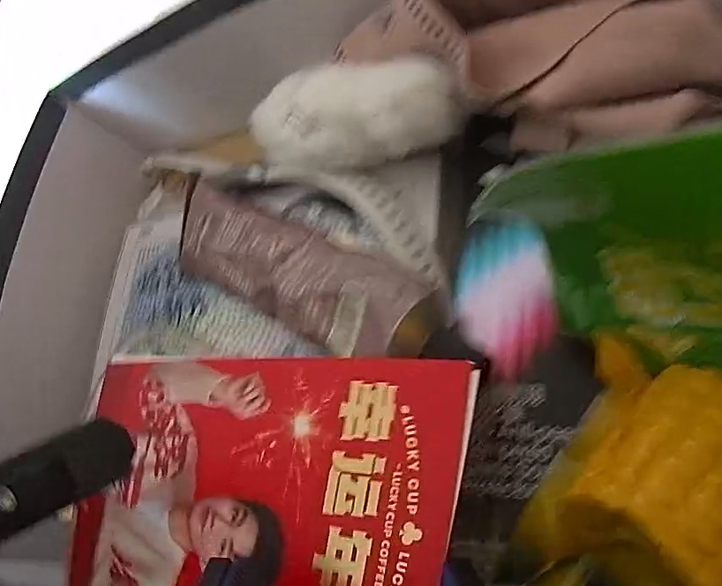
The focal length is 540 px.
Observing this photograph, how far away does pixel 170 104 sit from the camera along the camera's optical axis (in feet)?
0.707

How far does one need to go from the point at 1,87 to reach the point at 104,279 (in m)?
0.463

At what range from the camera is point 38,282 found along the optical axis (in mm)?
202

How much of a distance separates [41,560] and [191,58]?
20.5 cm

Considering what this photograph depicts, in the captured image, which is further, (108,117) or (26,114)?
(26,114)

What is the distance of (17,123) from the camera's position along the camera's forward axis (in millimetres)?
409

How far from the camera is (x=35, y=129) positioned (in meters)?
0.203

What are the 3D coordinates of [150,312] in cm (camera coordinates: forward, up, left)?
(18.3, -0.5, 7.4)

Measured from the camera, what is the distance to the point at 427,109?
0.117m

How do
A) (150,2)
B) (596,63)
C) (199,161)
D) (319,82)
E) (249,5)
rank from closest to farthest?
(596,63) → (319,82) → (249,5) → (199,161) → (150,2)

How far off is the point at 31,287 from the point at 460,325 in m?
0.176

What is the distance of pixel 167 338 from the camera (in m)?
0.174

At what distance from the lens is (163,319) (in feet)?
0.584

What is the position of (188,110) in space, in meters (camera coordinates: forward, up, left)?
(0.220, 0.082, 0.072)

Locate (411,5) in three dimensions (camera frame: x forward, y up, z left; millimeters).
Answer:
(124, 74, -13)

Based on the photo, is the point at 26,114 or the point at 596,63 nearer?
the point at 596,63

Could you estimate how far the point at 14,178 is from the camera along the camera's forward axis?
0.194 meters

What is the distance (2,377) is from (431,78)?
0.187 metres

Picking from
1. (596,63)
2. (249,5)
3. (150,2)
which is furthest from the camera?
(150,2)

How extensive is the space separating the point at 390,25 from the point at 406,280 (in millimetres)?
68

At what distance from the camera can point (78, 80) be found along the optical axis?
0.653ft

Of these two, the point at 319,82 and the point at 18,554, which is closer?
the point at 319,82

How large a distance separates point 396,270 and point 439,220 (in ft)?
0.054
